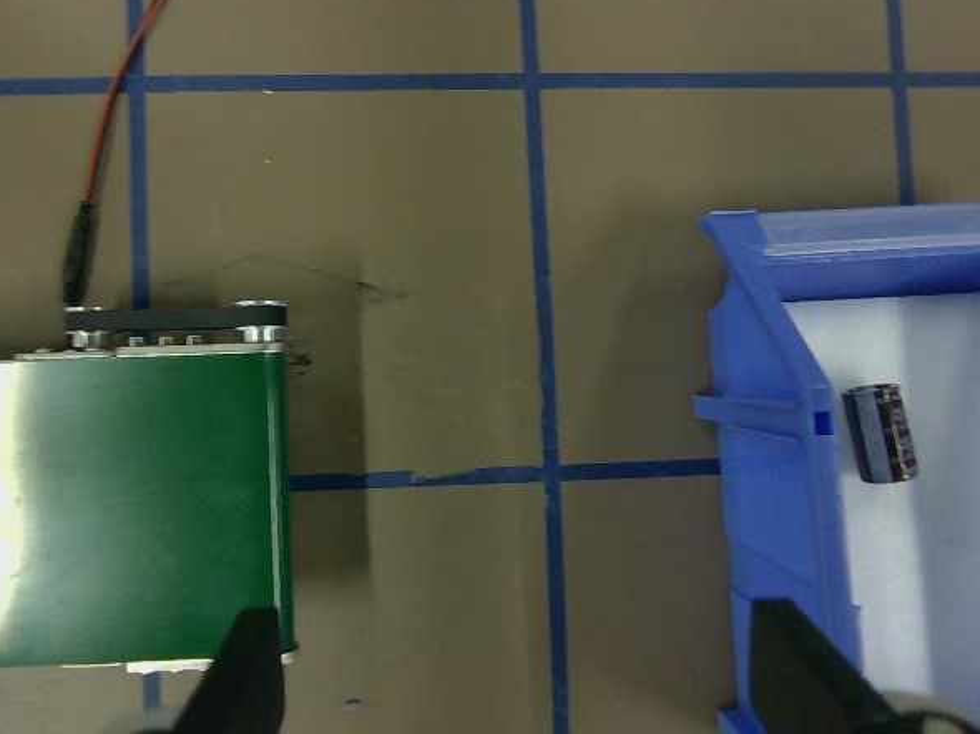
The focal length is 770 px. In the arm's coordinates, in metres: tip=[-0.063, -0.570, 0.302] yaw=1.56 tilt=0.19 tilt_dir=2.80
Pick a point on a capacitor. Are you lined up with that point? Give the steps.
Capacitor: pixel (877, 425)
Going straight down, the gripper lands at: (443, 479)
Error right in the picture: about 0.256 m
Error up in the picture: about 0.028 m
Picture right, in the arm's axes = (cos(yaw), sin(yaw)) = (cos(1.56), sin(1.56)) = (0.011, 1.000)
Picture up, in the arm's axes = (-sin(yaw), cos(yaw)) = (-1.000, 0.011)
Move = error right * picture right + error up * picture up = 0.256 * (0.011, 1.000) + 0.028 * (-1.000, 0.011) = (-0.025, 0.256) m
New position = tip + move = (-0.063, -0.570) + (-0.025, 0.256) = (-0.088, -0.314) m
Distance to move = sqrt((-0.025)^2 + 0.256^2) = 0.257 m
Lined up (within 0.02 m)? 0.257 >= 0.02, so no
